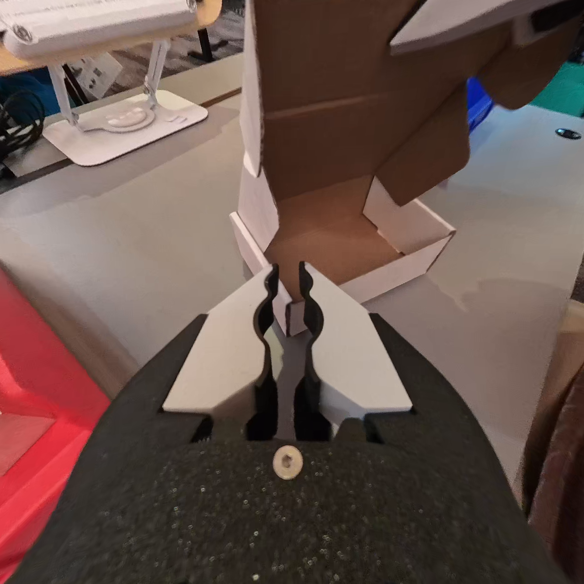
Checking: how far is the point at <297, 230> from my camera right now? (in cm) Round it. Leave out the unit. 24
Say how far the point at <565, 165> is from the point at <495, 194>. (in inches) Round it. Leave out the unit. 6
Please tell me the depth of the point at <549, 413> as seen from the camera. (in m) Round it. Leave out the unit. 0.22
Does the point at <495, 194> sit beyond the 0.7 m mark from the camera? No
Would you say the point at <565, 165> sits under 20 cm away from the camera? No
